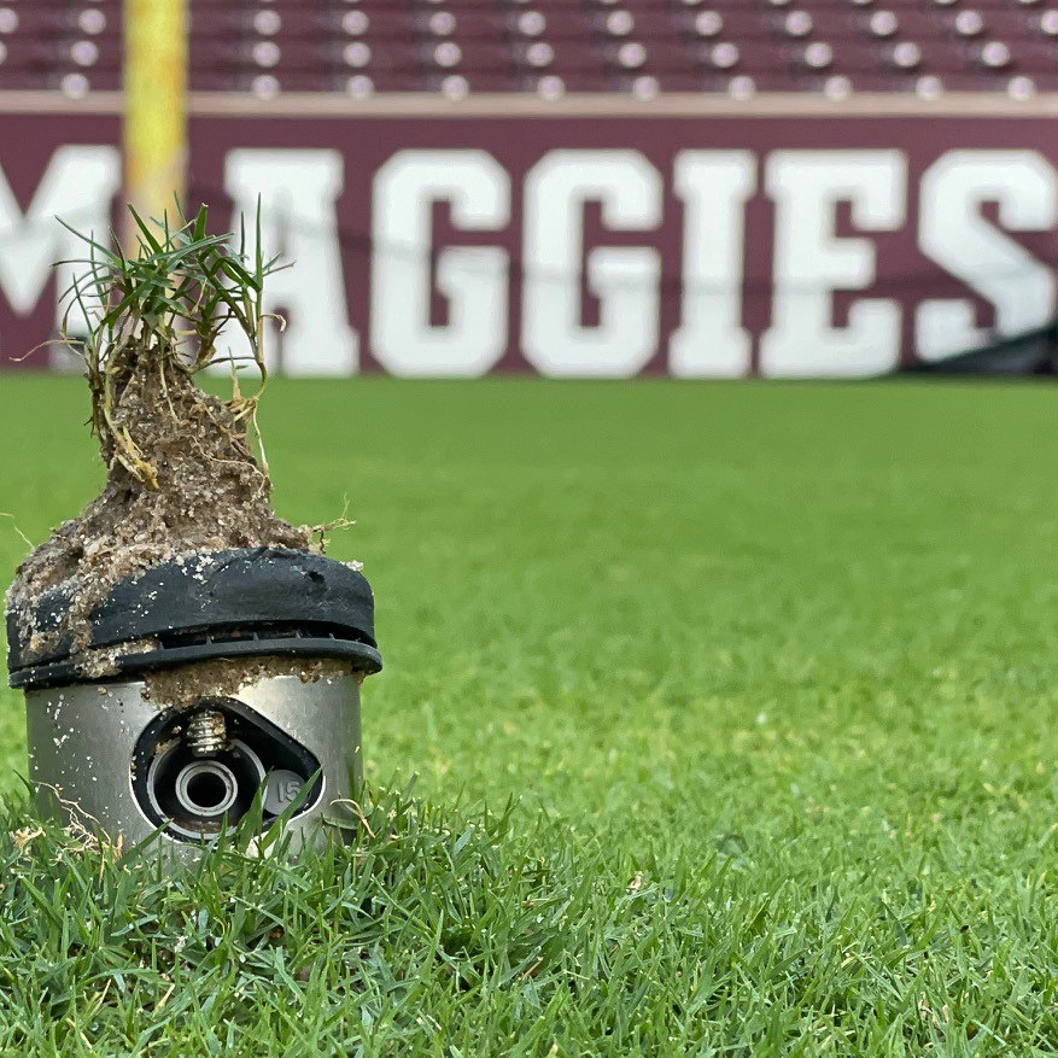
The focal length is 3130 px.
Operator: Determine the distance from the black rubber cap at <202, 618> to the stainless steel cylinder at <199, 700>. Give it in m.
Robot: They're about 0.014 metres apart.
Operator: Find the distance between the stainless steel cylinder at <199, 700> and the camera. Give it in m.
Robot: 0.424 metres from the camera.
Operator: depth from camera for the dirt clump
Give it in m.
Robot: It's about 0.434 metres away.
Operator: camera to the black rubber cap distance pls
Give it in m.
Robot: About 0.414 metres from the camera.
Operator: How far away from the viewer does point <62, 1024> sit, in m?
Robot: Close to 0.412 metres.
